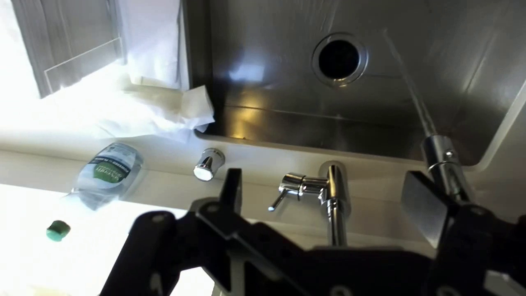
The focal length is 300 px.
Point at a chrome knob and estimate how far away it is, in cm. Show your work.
Position in the image: (212, 161)
Edge pixels: (197, 178), (219, 150)
Span in the image = √((219 - 197)² + (178 - 150)²) = 36 px
Physical span ≈ 7.3 cm
Depth = focal length × physical span / span in the image = 300 × 7.3 / 36 = 60.8 cm
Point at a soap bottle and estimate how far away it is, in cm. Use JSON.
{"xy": [107, 170], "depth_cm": 56.4}
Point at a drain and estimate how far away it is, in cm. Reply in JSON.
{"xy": [338, 59], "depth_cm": 66.1}
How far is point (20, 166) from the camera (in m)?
0.646
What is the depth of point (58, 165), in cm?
65.7
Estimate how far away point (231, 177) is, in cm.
14.4
